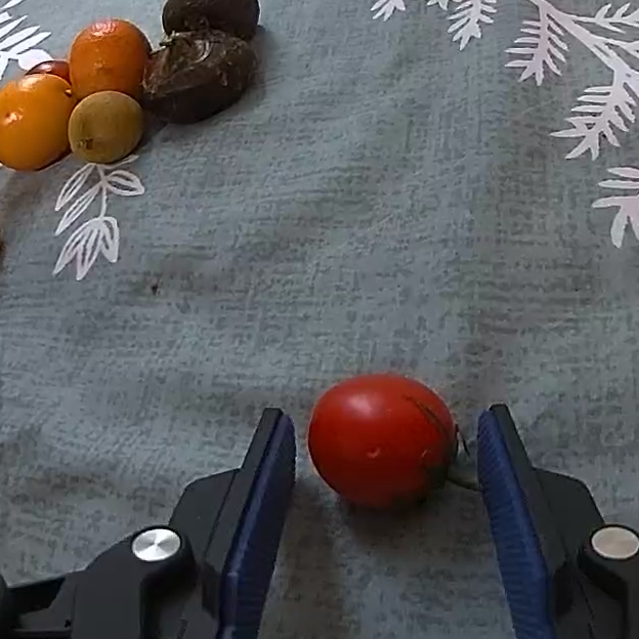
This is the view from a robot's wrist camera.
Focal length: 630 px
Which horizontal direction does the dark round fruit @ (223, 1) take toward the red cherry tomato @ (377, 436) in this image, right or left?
right

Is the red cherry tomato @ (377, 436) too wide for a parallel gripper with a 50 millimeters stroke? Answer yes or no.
No

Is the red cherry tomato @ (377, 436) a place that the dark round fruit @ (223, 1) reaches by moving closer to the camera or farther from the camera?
closer

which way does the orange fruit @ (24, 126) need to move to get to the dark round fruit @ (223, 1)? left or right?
right

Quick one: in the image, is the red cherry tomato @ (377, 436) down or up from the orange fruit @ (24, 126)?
down

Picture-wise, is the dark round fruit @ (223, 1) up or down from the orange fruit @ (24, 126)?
up

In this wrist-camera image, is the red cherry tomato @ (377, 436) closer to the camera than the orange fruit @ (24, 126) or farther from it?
closer

